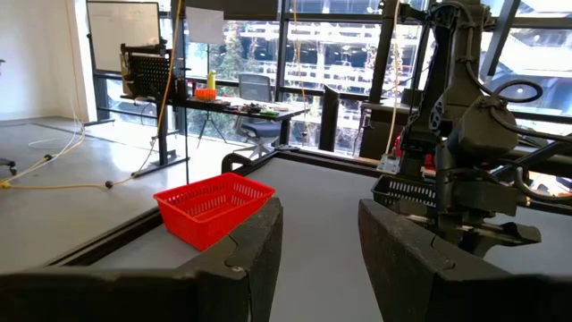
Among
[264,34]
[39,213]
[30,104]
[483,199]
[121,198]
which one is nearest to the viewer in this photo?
[483,199]

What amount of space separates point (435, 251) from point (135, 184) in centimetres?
291.3

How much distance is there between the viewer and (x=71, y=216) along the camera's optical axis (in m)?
2.035

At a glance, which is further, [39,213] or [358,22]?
[358,22]

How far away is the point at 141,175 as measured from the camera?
282.0 centimetres

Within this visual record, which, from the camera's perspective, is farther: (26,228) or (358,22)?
(358,22)

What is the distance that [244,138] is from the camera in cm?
346.2

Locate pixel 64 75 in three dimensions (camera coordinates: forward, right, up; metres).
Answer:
(4.066, -3.180, 1.255)

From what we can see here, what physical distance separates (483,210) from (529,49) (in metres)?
3.396

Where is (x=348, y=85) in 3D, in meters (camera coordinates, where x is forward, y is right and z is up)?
(3.110, 0.641, 0.844)

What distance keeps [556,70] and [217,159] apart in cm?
354.6

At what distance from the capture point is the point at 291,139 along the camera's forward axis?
3174 millimetres

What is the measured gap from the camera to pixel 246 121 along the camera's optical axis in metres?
3.305

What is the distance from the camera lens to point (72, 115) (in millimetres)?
4218

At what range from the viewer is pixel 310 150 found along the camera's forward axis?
2.870ft

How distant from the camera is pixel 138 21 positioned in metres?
2.895

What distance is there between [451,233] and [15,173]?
3553mm

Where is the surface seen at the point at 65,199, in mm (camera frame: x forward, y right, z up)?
(2263, -1762, -277)

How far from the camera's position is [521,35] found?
2750mm

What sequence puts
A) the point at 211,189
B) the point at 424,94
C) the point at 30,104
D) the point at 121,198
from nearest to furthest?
the point at 211,189 < the point at 424,94 < the point at 121,198 < the point at 30,104

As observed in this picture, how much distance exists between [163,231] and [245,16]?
130.66 inches

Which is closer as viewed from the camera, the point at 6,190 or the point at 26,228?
the point at 26,228

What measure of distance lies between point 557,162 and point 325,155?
2.264 ft
